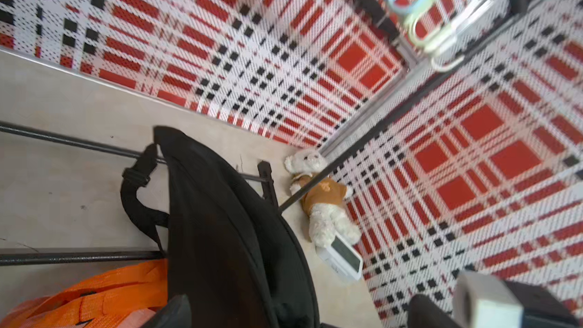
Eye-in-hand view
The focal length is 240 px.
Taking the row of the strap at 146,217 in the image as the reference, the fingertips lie below it.
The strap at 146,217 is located 0.39 m from the end effector's fingertips.
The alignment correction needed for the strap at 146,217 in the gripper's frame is 0.25 m to the left and 0.15 m down.
